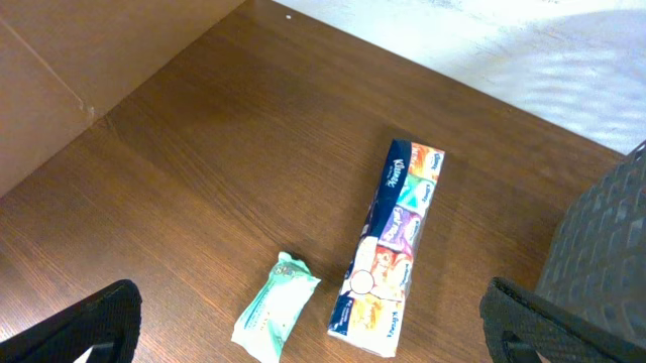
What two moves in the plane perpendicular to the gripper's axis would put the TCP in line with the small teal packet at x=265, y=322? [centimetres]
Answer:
Left by 6.3cm / down by 22.6cm.
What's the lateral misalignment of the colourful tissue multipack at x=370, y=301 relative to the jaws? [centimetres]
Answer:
Right by 5.2cm.
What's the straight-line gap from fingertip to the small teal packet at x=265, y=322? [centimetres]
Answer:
29.9cm.
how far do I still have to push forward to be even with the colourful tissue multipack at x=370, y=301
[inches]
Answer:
7.6in.
